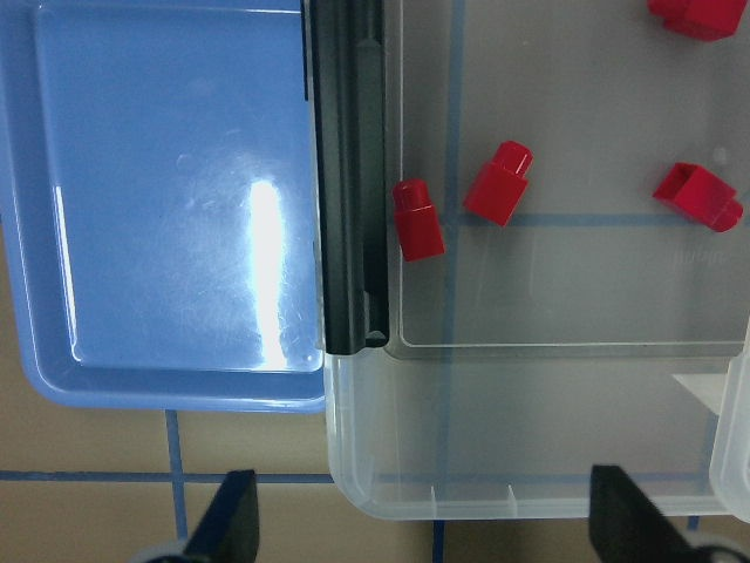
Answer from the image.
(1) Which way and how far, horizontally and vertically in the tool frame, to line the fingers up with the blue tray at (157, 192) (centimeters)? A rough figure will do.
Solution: left 19; up 10
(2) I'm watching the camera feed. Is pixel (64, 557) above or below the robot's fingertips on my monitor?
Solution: below
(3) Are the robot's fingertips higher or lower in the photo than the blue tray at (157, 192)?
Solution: lower
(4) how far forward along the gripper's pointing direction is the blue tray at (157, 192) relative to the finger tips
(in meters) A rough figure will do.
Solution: 0.28
